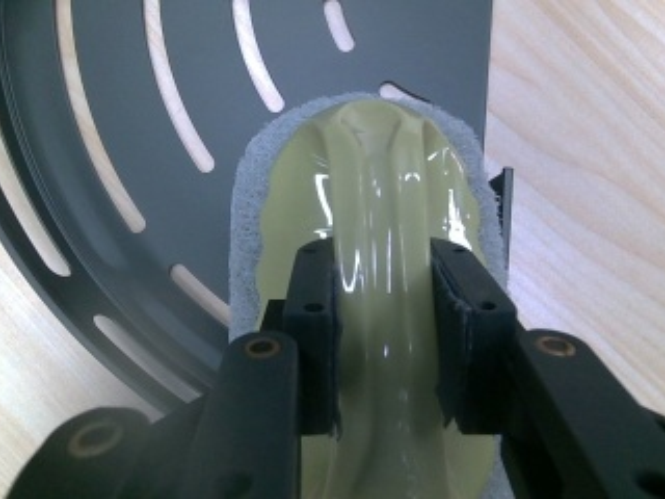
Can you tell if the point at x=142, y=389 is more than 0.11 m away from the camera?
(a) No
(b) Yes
b

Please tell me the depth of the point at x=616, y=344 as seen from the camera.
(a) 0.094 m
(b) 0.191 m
b

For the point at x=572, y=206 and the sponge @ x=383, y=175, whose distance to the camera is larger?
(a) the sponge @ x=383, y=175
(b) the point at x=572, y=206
b

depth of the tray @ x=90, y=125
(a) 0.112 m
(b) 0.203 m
b

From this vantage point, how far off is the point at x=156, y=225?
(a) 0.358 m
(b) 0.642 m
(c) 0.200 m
c

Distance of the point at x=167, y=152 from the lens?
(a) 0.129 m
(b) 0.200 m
b

